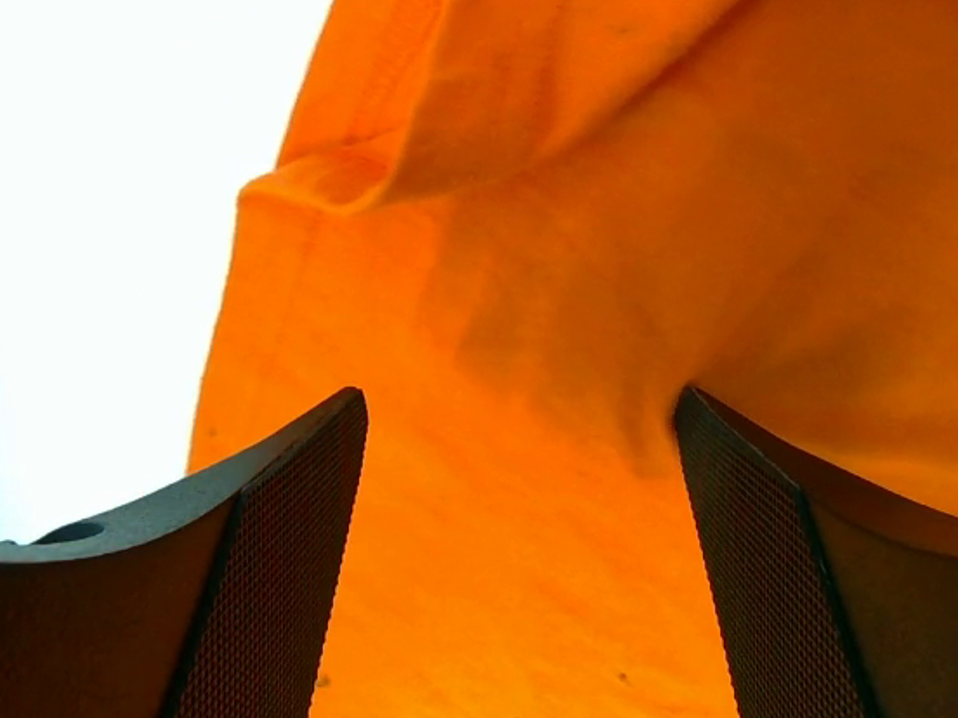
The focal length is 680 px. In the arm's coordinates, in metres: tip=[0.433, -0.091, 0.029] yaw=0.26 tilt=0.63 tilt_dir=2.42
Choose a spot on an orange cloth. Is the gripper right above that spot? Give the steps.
Orange cloth: pixel (615, 158)
Spot straight below the gripper: (534, 393)
Offset right in the picture ≈ 0.016 m
Offset up in the picture ≈ 0.054 m
Picture right, in the arm's axes = (cos(yaw), sin(yaw)) = (cos(0.26), sin(0.26)) = (0.966, 0.257)
Picture up, in the arm's axes = (-sin(yaw), cos(yaw)) = (-0.257, 0.966)
Move = offset right × picture right + offset up × picture up = 0.016 × (0.966, 0.257) + 0.054 × (-0.257, 0.966) = (0.002, 0.056) m
Target = tip + move = (0.433, -0.091) + (0.002, 0.056) = (0.435, -0.035) m
Distance to move = √(0.002² + 0.056²) = 0.056 m
Lined up (within 0.02 m)? 0.056 ≥ 0.02, so no
